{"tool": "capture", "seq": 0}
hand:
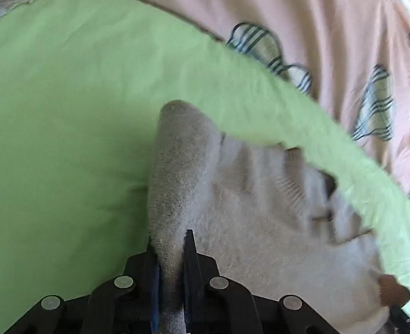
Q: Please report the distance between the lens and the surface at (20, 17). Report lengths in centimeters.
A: About 16.9 centimeters.
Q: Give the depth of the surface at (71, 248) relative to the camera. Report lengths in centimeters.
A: About 11.2 centimeters.
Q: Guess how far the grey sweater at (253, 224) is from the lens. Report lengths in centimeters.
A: About 19.7 centimeters.
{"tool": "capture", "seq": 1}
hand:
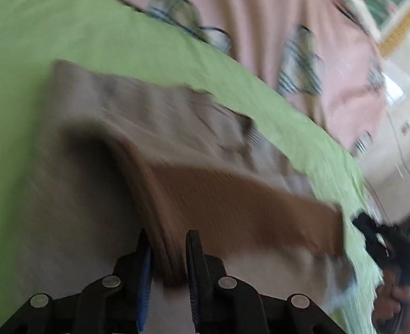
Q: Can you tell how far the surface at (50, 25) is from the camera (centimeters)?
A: About 20.3 centimeters.
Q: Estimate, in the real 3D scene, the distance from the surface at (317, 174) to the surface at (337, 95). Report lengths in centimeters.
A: About 30.5 centimeters.
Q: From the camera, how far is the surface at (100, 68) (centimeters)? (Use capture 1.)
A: About 22.7 centimeters.
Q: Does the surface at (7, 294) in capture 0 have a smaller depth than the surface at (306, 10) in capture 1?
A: Yes.
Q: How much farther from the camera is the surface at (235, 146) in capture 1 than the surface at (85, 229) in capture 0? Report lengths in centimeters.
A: 20.7 centimeters.
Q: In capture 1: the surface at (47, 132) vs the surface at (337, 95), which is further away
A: The surface at (337, 95).
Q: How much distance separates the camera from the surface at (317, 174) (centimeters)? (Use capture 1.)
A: About 54.4 centimeters.
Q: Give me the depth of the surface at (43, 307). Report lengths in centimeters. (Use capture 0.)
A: About 5.3 centimeters.
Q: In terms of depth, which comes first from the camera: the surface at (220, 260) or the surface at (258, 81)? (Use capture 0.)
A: The surface at (220, 260).
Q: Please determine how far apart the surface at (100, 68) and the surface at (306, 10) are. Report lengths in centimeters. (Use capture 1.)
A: About 45.6 centimeters.
